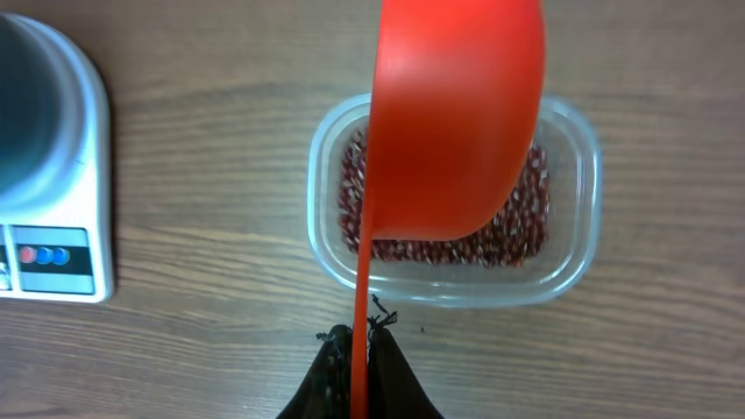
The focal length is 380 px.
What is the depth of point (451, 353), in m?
0.28
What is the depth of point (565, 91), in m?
0.26
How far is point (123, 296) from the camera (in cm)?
31.1
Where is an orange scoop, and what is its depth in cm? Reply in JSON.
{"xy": [461, 48], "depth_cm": 9.0}
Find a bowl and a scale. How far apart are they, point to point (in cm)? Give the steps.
Bowl: at (446, 285), depth ≈ 23.6 cm
Scale: at (55, 158), depth ≈ 27.2 cm
Gap in the image plane ≈ 28.9 cm
Depth gap = 27.2 − 23.6 = 3.6 cm
Straight-line distance = √(gap in the image plane² + depth gap²) = √(28.9² + 3.6²) = 29.1 cm
